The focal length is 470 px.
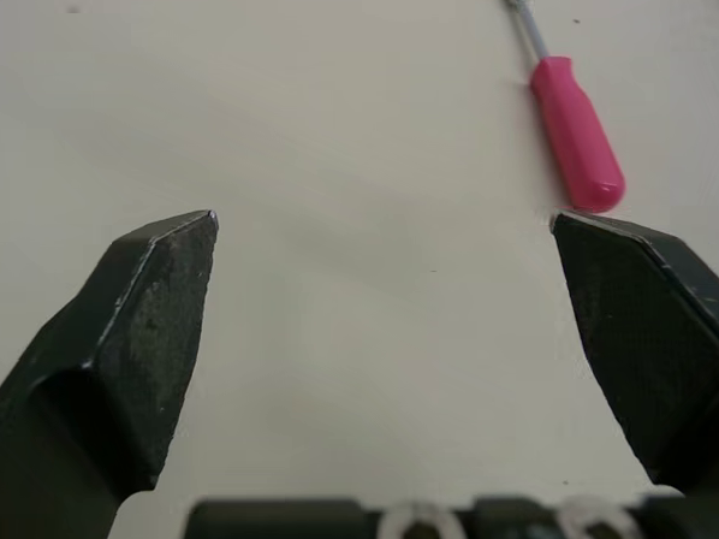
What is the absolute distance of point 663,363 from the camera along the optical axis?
0.064 metres

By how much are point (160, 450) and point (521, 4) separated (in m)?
0.298

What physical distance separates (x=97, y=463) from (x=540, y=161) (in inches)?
8.26

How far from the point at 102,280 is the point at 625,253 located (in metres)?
0.076

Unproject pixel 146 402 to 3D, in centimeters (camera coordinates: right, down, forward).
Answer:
(-2.9, 1.8, 6.5)

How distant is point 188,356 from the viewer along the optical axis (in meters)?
0.080

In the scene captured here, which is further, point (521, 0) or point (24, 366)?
point (521, 0)

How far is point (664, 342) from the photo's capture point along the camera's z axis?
6.3 cm

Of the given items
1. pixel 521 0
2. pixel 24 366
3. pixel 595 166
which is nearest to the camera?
pixel 24 366

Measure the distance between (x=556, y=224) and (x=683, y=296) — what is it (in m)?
0.040

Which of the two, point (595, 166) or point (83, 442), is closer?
point (83, 442)

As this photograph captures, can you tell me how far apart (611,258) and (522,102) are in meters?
0.183

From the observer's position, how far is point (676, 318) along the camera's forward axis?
0.201 ft

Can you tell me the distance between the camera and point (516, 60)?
0.814ft

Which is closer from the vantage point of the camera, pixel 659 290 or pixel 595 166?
pixel 659 290

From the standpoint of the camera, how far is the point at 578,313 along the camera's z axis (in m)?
0.088

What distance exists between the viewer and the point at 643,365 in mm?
68

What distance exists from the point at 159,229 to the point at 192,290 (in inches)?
0.48

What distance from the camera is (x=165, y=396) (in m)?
0.071

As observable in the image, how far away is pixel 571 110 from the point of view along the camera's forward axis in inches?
8.73

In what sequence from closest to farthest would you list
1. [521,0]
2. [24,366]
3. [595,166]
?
[24,366], [595,166], [521,0]

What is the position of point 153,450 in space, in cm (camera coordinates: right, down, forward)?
(-2.9, 2.5, 6.7)

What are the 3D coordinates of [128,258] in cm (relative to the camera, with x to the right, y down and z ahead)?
(-3.3, -0.2, 6.6)
